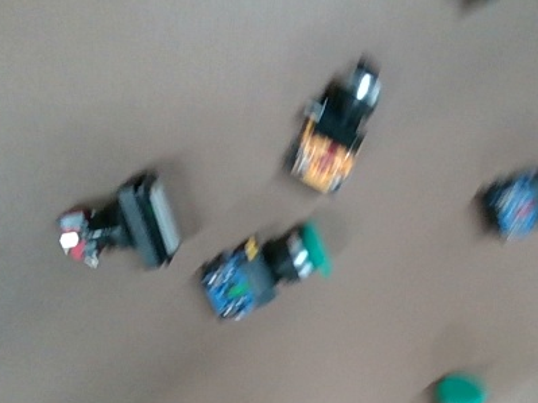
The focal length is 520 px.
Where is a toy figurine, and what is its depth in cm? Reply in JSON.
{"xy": [326, 146], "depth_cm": 30.3}
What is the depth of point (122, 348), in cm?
35.0
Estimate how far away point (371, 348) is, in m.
0.40
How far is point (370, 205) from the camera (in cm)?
35.3
